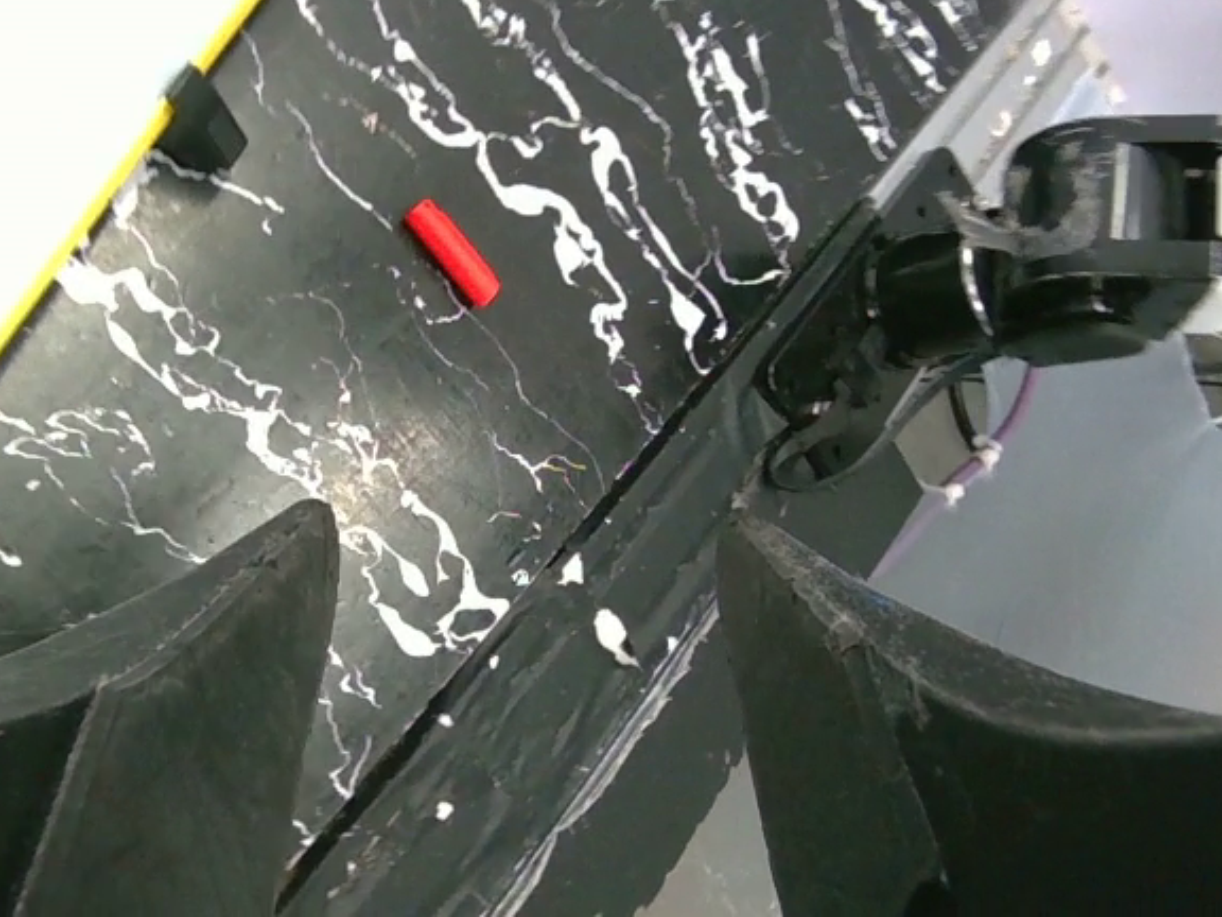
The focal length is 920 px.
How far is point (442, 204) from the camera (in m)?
0.336
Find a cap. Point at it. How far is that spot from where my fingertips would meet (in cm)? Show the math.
Where the fingertips would meet: at (522, 526), depth ≈ 14.9 cm
Cap: at (452, 251), depth ≈ 32.6 cm
Forward = object depth - fingertip depth = 32.6 - 14.9 = 17.7 cm
Right of the fingertips ≈ -2.8 cm
Down from the fingertips ≈ -7.6 cm
Total distance = sqrt(forward^2 + right^2 + down^2) = sqrt(17.7^2 + (-2.8)^2 + (-7.6)^2) = 19.5 cm
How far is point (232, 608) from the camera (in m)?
0.098
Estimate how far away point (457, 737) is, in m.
0.320
